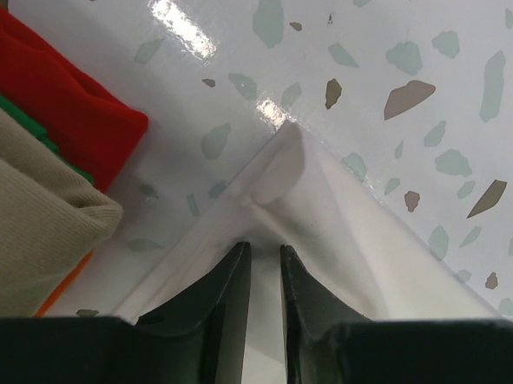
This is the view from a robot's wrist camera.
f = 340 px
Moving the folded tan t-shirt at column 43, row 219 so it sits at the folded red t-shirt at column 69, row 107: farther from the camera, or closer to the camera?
farther
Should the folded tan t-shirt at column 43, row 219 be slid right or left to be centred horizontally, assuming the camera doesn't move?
right
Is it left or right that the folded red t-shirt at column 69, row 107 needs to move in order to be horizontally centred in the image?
right
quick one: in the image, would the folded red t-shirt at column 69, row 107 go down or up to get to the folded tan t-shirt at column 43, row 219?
down
